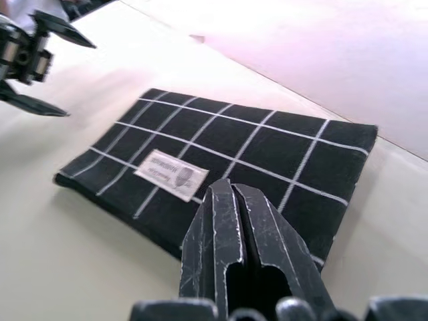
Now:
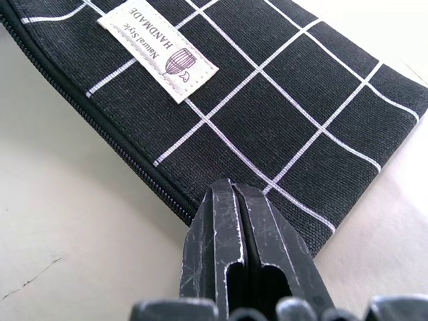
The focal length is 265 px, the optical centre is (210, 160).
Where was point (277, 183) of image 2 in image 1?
hidden
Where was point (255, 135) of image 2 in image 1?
hidden
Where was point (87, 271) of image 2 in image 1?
out of view
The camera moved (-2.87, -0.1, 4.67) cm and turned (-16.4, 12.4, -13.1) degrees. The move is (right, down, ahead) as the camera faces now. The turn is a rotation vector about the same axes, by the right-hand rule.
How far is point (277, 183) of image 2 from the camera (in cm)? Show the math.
Same point in image 1: hidden, so can't triangulate
Estimated depth ≈ 10.6 cm
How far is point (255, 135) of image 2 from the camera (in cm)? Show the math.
Same point in image 1: hidden, so can't triangulate
Estimated depth ≈ 11.2 cm
